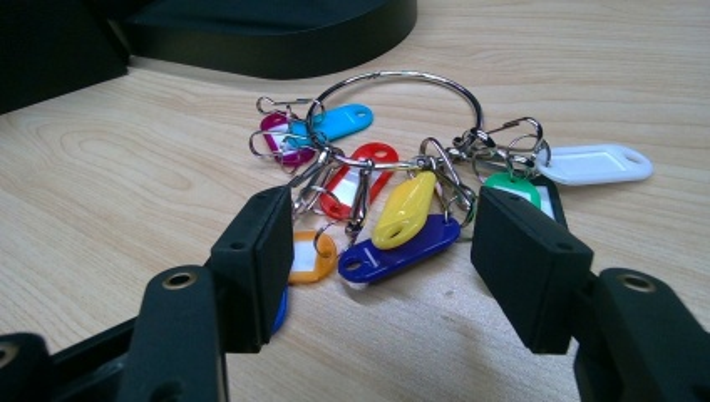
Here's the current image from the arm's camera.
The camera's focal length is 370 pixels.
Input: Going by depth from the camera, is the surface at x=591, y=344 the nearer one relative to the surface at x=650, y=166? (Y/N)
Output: Y
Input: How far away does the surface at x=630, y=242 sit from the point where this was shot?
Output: ~5.1 inches
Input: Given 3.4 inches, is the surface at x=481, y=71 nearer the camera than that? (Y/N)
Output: N
